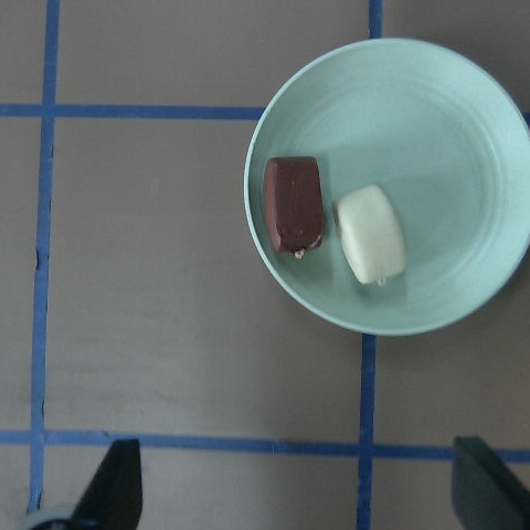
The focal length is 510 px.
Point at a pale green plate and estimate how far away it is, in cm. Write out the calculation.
Pixel: (399, 115)
Opposite edges: (391, 39), (391, 334)
Span in the image = 334 - 39 = 295 px
Actual span ~ 19.9 cm
Distance from the camera = focal length * actual span / span in the image = 510 * 19.9 / 295 = 34.4 cm
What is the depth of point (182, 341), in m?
0.38
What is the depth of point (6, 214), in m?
0.38
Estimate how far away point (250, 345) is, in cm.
37.3
